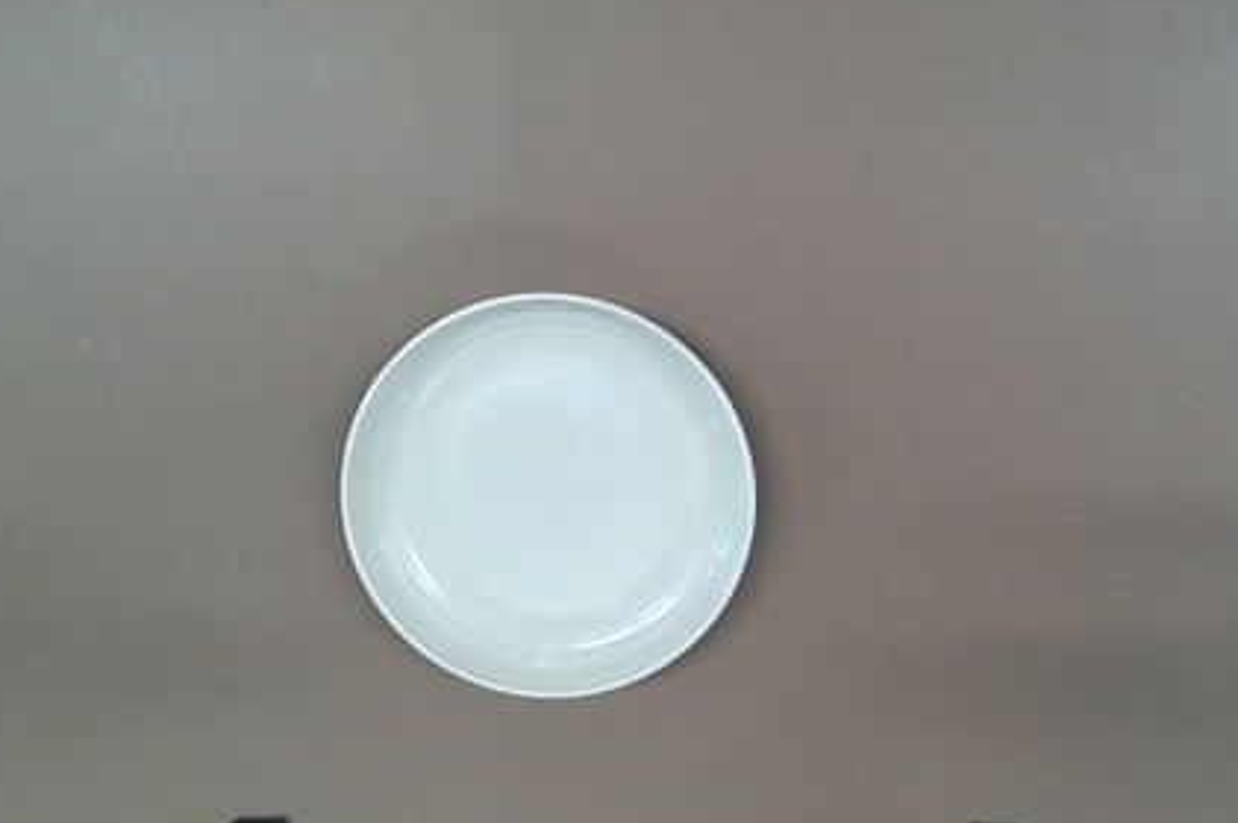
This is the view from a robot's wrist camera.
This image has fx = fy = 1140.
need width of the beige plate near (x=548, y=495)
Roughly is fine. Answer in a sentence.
I'd put it at 200 millimeters.
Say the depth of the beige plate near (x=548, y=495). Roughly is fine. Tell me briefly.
Estimated at 561 millimeters.
